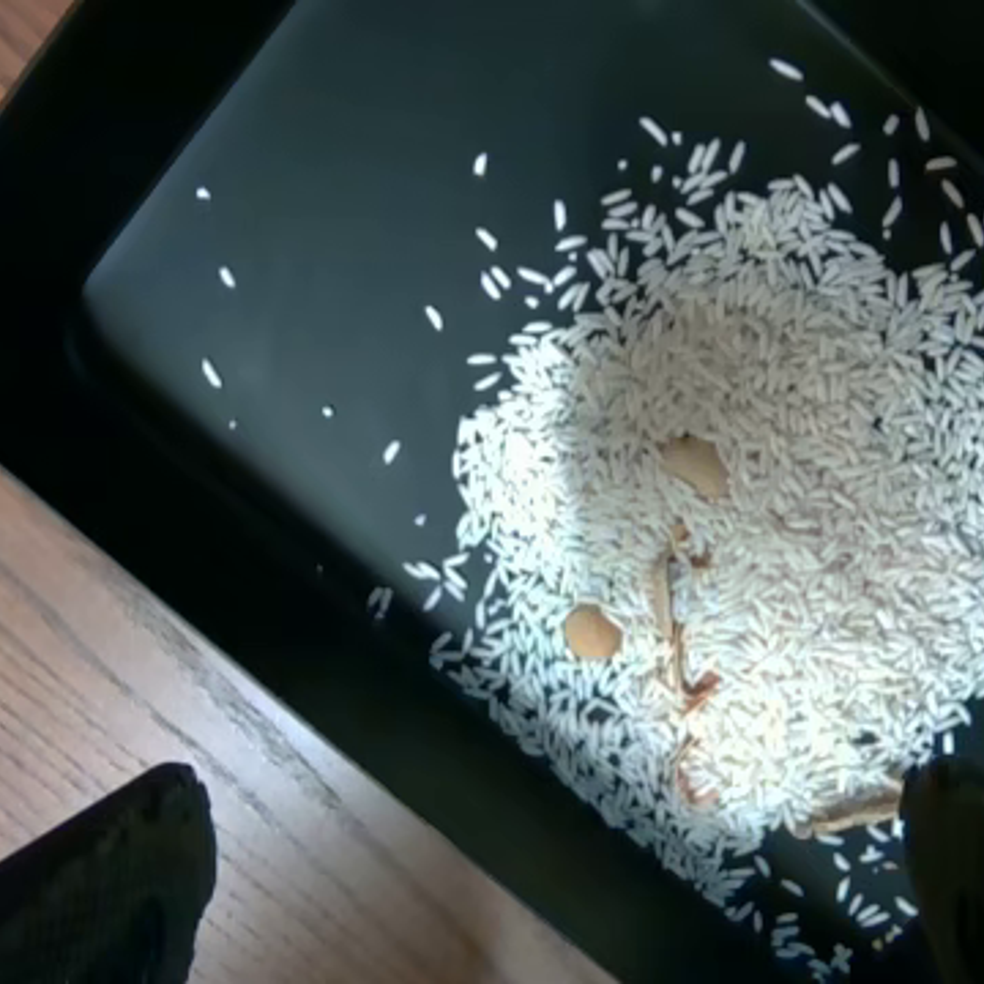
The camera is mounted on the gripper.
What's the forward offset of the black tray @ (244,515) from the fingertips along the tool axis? 4.4 in
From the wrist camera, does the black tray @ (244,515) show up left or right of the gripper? left
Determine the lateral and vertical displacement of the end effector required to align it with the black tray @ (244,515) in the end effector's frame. 2.8 in to the left and 0.9 in down
